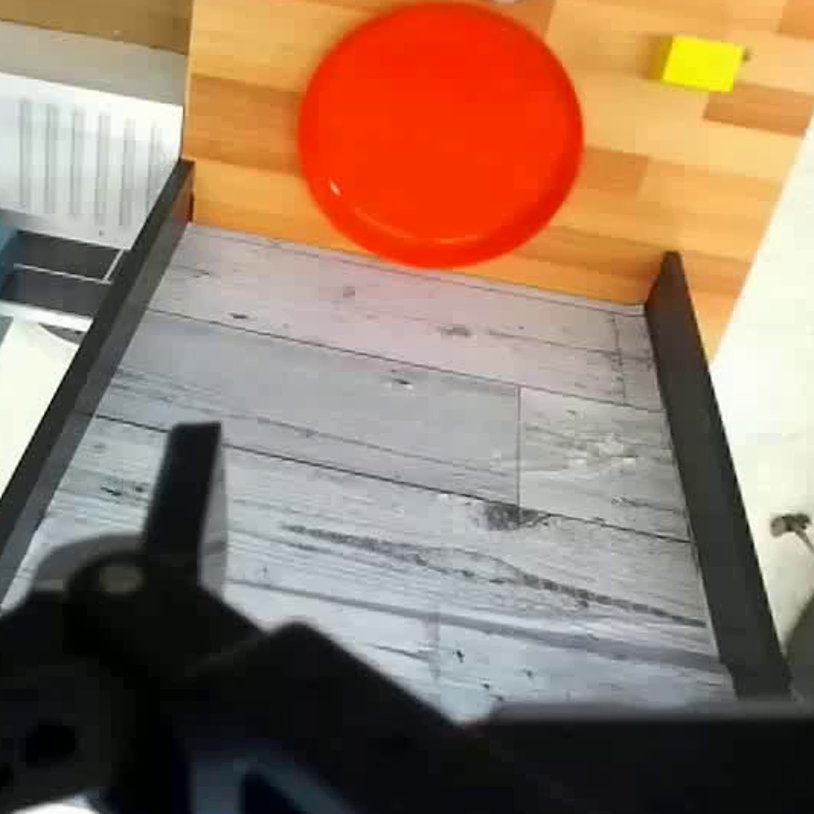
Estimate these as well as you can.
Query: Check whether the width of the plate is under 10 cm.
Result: No.
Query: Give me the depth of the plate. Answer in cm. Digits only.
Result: 73.6
